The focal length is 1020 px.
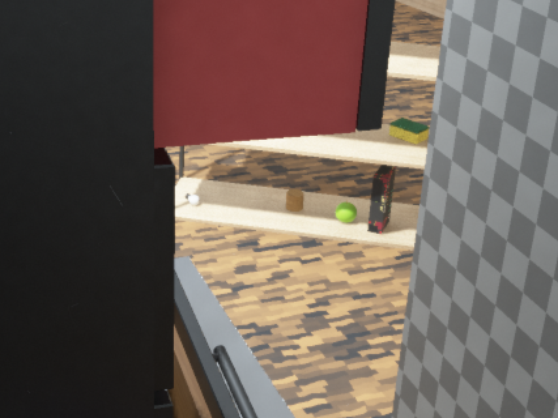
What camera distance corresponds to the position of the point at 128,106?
0.420 m

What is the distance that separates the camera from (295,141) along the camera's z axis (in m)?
2.778

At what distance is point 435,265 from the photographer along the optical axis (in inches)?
49.66

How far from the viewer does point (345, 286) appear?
260.7cm

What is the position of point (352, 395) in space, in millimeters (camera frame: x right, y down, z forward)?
(158, 402, 2206)

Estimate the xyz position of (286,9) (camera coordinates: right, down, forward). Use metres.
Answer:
(0.003, -0.085, 0.434)

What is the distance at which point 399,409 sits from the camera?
1.404 meters

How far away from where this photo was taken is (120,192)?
17.20 inches

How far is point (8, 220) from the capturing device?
0.426 meters

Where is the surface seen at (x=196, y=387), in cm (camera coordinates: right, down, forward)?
(-6.2, 13.5, 77.4)

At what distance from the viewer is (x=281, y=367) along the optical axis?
7.482ft

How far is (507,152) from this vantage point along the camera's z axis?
1.091 meters
